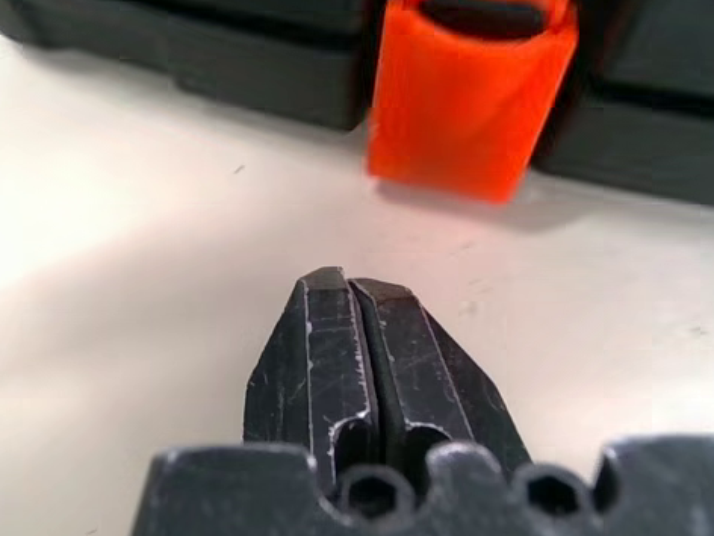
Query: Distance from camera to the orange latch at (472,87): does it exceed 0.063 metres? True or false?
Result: True.
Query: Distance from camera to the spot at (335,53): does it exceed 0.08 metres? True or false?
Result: True.
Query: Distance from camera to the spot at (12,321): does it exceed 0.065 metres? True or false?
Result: True.
